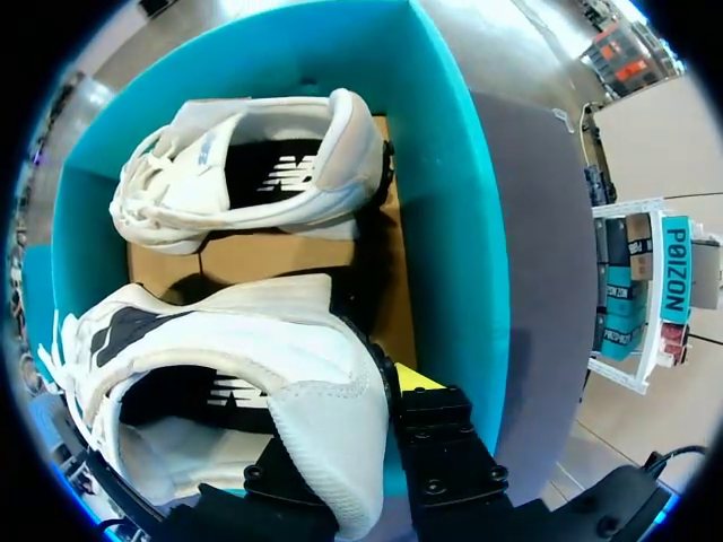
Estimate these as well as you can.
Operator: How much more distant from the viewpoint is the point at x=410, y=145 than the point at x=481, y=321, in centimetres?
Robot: ~5.3 centimetres
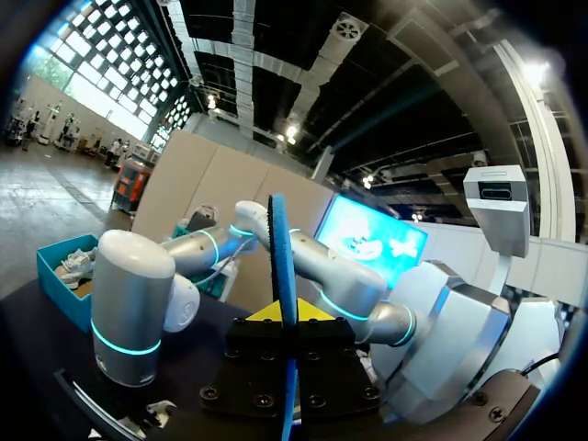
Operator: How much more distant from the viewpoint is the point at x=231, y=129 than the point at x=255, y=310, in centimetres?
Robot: ~534.8 centimetres
